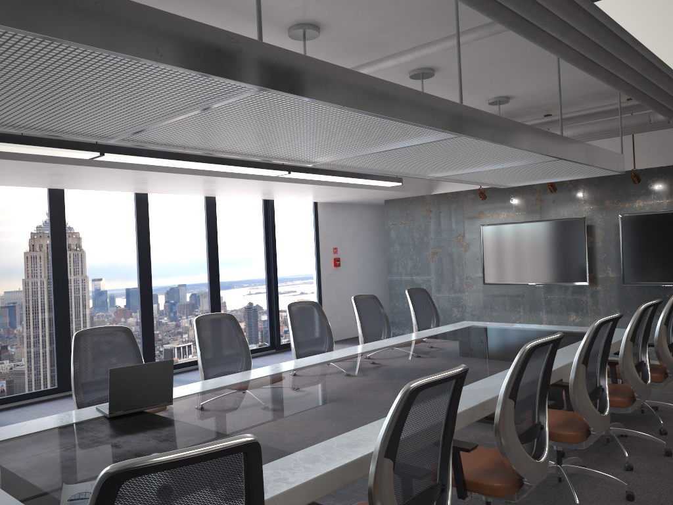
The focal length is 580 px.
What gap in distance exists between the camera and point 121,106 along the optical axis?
104 inches

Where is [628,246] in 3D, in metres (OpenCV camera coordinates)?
(3.88, -0.08, 7.74)

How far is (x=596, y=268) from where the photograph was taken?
8146mm

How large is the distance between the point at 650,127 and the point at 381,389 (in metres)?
4.69

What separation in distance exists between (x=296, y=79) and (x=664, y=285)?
6680mm

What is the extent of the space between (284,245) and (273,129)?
22.0ft

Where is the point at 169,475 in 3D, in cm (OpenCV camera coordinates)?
(-41, 54, 143)

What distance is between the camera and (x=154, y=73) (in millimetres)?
2215

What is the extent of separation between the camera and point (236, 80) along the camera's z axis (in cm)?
230

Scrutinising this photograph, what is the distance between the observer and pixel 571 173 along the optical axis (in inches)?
235

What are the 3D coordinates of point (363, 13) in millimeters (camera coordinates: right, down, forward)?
(195, -1753, 4276)

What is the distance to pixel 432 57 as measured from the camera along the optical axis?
210 inches

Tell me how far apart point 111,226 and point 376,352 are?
4492 mm

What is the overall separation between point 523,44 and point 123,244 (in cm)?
555

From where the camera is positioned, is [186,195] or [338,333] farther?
[338,333]

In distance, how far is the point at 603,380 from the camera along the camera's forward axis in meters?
3.72

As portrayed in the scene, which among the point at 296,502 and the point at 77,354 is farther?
the point at 77,354

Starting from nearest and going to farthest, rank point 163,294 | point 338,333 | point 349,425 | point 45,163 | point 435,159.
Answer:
point 349,425 < point 435,159 < point 45,163 < point 163,294 < point 338,333

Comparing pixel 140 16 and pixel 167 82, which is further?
pixel 167 82

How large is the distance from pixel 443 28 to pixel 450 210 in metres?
5.26

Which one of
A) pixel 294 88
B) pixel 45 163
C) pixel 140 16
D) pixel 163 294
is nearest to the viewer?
pixel 140 16

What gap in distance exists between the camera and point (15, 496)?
2176 millimetres

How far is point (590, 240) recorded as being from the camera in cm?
818
